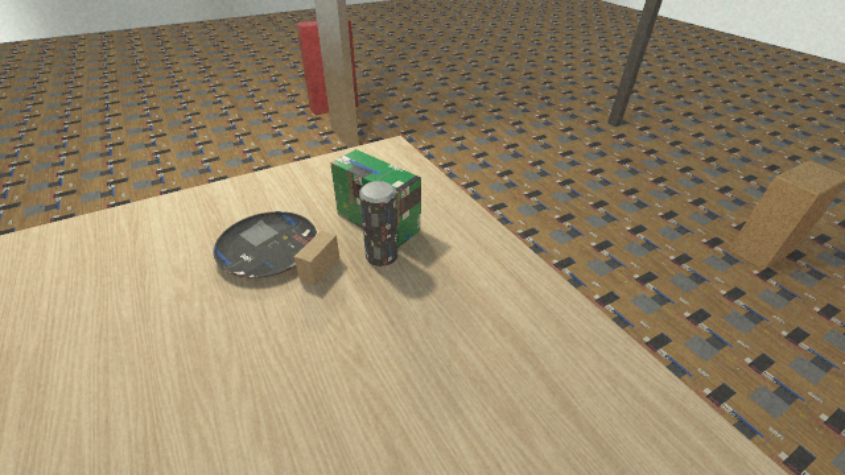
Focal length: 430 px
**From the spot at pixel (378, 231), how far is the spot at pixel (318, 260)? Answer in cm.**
10.0 centimeters.

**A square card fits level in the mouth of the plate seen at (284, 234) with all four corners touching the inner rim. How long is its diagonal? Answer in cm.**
15.9 centimeters.

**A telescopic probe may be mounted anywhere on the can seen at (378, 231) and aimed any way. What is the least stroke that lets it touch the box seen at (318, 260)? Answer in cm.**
4.2 centimeters.

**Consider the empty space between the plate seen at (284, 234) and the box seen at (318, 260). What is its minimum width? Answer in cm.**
0.9 centimeters.

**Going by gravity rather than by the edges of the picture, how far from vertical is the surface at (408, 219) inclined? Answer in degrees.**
0°.

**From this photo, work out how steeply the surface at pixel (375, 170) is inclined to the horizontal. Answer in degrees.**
0°.

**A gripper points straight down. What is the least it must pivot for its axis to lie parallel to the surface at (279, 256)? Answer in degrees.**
90°.

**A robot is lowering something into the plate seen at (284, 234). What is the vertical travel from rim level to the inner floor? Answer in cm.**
1.3 centimeters.

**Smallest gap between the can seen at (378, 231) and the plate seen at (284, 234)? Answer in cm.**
8.3 centimeters.

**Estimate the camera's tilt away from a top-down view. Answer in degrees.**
50°.

